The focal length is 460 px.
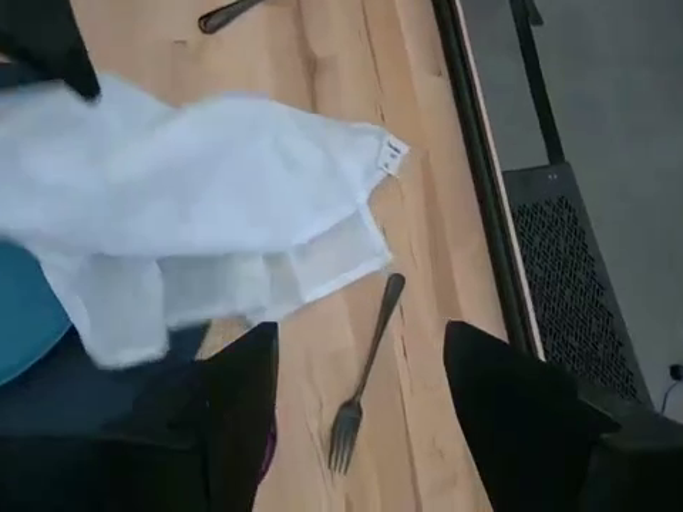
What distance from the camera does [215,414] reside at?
6.1cm

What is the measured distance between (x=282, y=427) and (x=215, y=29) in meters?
0.428

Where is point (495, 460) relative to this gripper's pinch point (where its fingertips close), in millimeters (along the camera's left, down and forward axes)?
(-23, 17, -26)

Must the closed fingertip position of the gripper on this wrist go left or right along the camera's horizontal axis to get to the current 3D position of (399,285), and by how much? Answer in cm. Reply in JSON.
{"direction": "right", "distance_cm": 5.7}

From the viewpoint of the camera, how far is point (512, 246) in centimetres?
54.5

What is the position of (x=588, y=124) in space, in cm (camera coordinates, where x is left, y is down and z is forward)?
(-92.4, -49.4, 177.6)

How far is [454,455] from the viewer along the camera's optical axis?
0.479m

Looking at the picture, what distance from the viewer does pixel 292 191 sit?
0.454 m

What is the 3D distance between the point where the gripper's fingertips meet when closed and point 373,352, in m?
0.375

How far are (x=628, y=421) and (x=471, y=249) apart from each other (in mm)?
494

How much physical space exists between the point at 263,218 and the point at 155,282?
0.382ft

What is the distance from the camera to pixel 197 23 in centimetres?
49.8

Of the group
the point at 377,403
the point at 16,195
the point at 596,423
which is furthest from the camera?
the point at 377,403

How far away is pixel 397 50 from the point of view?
0.574 metres

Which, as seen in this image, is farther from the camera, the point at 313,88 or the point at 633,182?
the point at 633,182

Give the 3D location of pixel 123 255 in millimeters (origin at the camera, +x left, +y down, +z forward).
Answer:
(192, -1, 394)

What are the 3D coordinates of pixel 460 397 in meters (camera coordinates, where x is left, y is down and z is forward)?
(-0.025, 0.030, 0.098)

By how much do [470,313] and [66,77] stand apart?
437mm

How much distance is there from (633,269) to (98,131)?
5.917ft

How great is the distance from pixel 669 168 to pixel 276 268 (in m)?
1.968

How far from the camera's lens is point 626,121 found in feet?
6.059

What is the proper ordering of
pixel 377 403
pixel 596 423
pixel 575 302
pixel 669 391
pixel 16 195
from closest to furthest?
pixel 596 423 → pixel 16 195 → pixel 377 403 → pixel 575 302 → pixel 669 391

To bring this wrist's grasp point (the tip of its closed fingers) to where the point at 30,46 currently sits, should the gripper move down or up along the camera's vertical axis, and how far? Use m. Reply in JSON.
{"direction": "up", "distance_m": 0.133}

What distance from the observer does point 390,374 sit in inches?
18.80

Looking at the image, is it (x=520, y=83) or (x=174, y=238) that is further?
(x=520, y=83)

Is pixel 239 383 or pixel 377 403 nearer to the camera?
pixel 239 383

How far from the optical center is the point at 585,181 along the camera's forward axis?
5.596 ft
